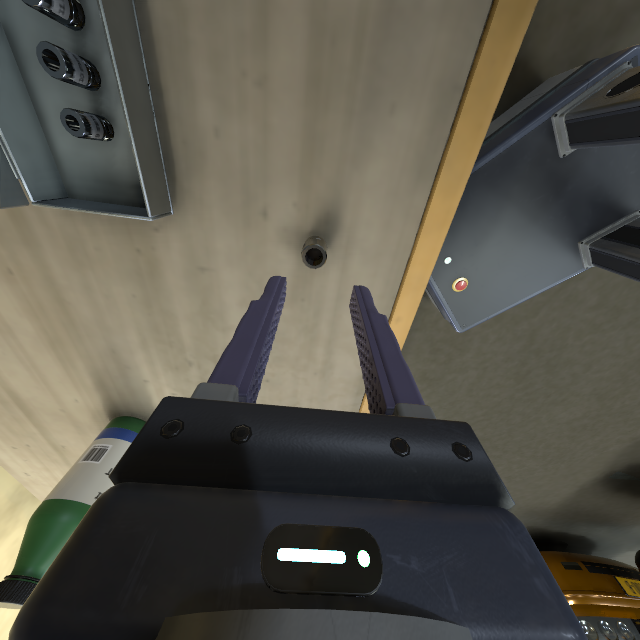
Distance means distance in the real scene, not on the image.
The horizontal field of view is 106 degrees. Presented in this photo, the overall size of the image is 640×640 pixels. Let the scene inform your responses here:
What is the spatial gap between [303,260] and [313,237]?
0.031 metres

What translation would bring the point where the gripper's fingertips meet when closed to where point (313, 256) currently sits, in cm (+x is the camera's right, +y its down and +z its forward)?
(-0.6, -4.6, 8.0)

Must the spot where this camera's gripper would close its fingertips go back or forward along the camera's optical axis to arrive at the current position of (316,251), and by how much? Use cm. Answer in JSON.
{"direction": "forward", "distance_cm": 7.7}

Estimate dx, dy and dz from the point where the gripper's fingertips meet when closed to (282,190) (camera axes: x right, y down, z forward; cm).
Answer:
(-3.5, -10.5, 6.5)

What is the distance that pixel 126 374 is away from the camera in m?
0.366

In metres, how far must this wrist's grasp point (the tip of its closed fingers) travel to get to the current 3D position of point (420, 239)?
0.151

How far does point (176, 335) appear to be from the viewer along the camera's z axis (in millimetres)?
325

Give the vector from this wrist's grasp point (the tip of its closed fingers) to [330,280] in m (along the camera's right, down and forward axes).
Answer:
(0.013, -0.027, 0.114)

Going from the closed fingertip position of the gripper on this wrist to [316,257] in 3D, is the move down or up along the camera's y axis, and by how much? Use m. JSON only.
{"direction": "up", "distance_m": 0.045}

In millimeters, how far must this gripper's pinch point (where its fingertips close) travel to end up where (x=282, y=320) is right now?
153

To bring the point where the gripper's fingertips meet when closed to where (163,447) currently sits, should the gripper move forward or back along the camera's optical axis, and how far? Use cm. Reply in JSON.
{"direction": "back", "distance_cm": 11.7}

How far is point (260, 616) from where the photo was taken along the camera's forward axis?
0.028 meters

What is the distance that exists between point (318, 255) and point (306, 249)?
0.022 meters

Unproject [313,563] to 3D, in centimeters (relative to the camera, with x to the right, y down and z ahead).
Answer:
(-0.1, 3.8, 3.7)

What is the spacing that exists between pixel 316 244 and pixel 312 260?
2.5 cm

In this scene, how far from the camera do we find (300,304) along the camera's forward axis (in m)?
0.298

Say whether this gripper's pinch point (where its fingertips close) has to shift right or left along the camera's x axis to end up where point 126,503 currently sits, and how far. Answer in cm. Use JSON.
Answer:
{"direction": "left", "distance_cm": 3.2}

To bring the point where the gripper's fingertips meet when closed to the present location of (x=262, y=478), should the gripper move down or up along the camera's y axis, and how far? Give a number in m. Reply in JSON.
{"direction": "down", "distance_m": 0.051}

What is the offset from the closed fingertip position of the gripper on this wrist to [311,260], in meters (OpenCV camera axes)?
(-0.008, -0.042, 0.081)

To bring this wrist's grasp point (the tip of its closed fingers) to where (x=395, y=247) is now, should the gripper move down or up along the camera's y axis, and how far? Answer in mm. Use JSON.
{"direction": "up", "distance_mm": 59}
